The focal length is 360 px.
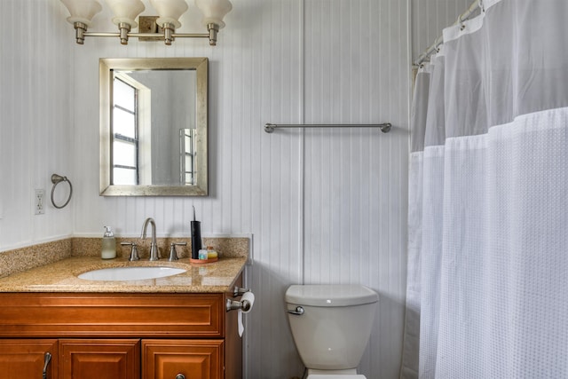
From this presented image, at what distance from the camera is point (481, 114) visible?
119cm

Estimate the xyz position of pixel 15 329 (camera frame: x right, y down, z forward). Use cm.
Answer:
(-93, 49, 125)

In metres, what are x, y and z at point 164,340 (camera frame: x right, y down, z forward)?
(-0.42, 0.52, 1.26)

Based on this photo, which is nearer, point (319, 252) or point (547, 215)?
point (547, 215)

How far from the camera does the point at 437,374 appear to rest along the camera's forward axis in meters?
1.32

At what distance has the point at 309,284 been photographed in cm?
183

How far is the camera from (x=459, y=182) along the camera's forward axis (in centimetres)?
126

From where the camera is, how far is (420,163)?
1664 millimetres

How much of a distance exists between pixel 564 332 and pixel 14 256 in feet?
6.01

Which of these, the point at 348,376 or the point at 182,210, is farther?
the point at 182,210

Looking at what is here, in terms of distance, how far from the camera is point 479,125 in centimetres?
119

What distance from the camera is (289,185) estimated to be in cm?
185

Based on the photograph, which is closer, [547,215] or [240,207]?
[547,215]

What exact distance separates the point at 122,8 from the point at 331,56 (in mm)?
1017

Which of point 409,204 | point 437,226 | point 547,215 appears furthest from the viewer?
point 409,204

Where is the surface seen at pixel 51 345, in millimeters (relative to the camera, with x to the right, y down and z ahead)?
(-802, 540, 1250)

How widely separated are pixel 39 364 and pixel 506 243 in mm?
1539

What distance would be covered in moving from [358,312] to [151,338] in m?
0.88

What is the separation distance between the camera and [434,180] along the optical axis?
1.47 metres

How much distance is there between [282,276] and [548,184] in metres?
1.26

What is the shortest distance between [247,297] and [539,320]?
90 centimetres

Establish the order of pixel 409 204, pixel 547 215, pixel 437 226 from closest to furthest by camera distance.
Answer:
pixel 547 215 → pixel 437 226 → pixel 409 204

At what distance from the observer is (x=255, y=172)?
1850mm
